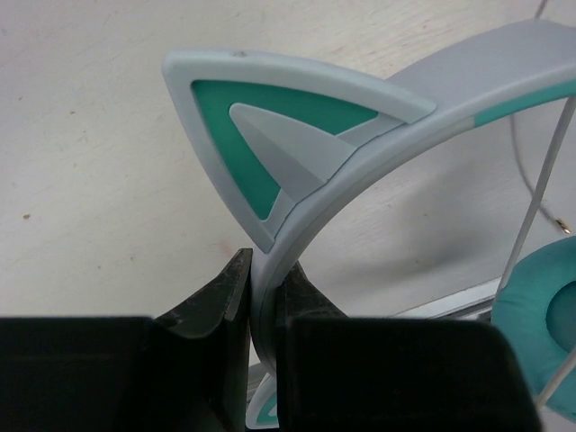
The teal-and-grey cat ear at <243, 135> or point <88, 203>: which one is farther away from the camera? point <88, 203>
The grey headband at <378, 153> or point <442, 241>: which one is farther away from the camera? point <442, 241>
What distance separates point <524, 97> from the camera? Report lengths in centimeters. 6.8cm
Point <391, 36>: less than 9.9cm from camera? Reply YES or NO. NO
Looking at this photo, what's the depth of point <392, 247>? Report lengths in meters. 0.279m
